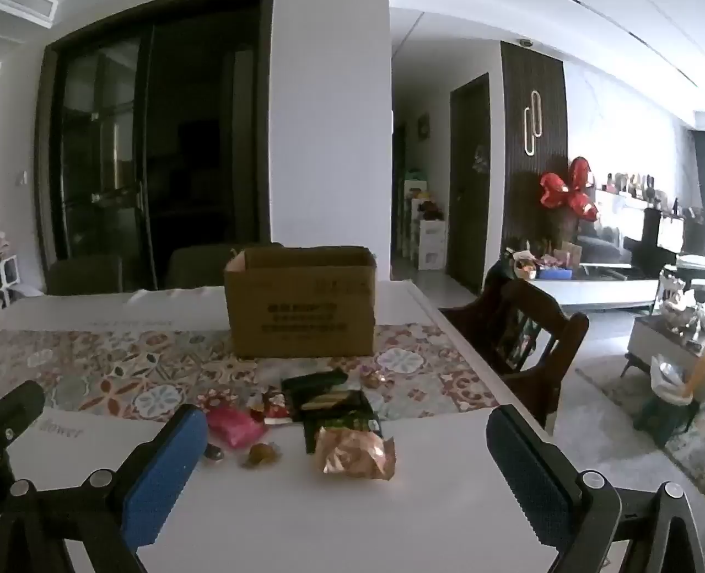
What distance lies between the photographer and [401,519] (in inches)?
9.88

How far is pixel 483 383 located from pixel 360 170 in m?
1.34

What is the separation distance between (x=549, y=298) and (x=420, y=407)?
399 mm

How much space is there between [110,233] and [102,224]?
86 mm

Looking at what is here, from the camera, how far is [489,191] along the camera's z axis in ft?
8.98

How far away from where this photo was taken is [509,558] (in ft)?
0.64

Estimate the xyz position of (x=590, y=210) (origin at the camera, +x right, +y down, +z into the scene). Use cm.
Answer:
(185.3, -62.0, 214.1)

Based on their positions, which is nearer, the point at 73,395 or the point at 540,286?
the point at 73,395

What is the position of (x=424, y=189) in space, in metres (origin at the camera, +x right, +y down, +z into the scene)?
(0.939, -1.262, 4.250)

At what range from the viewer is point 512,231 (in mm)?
2561

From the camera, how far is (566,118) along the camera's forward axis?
228.8cm

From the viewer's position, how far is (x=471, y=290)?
3.21 m

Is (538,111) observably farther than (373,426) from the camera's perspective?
Yes

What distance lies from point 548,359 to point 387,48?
160.6cm

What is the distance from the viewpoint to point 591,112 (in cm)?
227.8

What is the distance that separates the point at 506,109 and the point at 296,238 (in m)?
2.00

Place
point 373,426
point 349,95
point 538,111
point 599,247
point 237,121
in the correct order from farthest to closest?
point 599,247
point 538,111
point 237,121
point 349,95
point 373,426

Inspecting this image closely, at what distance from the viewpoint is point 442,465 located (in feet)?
1.03

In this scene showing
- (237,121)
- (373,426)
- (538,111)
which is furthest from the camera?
(538,111)

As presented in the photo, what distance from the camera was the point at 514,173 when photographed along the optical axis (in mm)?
2418

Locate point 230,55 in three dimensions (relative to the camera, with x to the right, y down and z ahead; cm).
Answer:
(-66.4, -128.7, 147.3)

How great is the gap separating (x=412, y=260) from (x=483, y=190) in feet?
4.54

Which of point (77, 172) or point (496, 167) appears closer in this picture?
point (77, 172)
